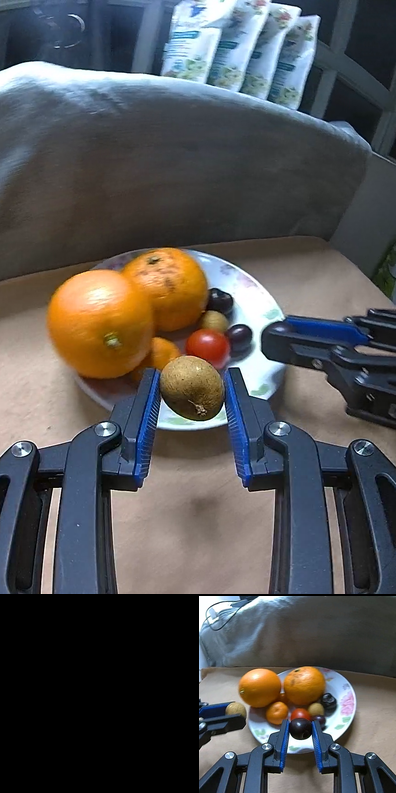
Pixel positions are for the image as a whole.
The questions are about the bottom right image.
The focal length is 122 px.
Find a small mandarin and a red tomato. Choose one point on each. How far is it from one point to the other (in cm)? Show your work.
Small mandarin: pixel (277, 712), depth ≈ 18.2 cm
Red tomato: pixel (300, 714), depth ≈ 17.1 cm
Difference in the image plane ≈ 3.6 cm
Depth difference = 18.2 - 17.1 = 1.1 cm
Total distance = √(difference in the image plane² + depth difference²) = √(3.6² + 1.1²) = 3.8 cm
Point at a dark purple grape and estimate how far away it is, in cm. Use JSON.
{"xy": [300, 728], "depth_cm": 11.4}
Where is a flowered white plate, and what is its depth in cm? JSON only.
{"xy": [347, 694], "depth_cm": 18.3}
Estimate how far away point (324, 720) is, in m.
0.158
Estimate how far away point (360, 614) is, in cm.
14.7
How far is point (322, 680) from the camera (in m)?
0.190
